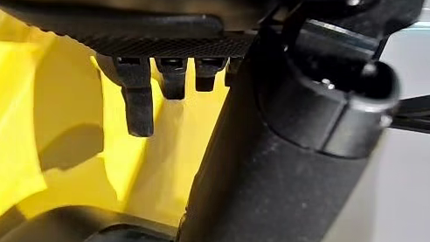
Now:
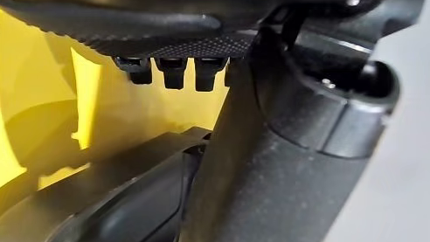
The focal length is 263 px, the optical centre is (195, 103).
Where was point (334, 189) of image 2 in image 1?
on the gripper
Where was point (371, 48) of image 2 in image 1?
on the gripper
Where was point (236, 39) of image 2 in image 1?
on the gripper
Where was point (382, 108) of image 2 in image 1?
on the gripper
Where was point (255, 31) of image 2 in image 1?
on the gripper
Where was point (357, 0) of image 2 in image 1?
on the gripper
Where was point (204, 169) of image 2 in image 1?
on the gripper
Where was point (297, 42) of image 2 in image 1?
on the gripper
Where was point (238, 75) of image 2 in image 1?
on the gripper
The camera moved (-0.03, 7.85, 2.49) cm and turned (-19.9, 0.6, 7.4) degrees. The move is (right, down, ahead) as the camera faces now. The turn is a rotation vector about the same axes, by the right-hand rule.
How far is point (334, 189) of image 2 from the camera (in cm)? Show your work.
In image 1: it moves with the camera, so can't triangulate
Depth ≈ 6.2 cm
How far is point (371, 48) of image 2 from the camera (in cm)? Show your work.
In image 1: it moves with the camera, so can't triangulate
Depth ≈ 5.6 cm
